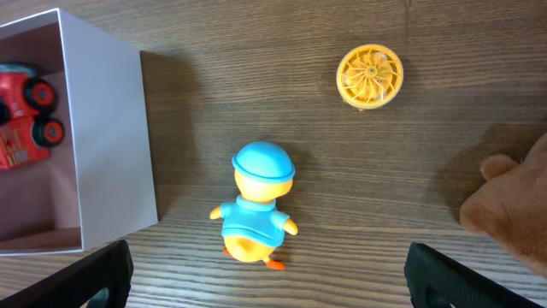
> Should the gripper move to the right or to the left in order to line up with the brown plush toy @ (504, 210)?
Right
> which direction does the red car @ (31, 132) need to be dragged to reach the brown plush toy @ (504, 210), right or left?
Right
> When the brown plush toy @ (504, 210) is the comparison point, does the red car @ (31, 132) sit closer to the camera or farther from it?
Farther
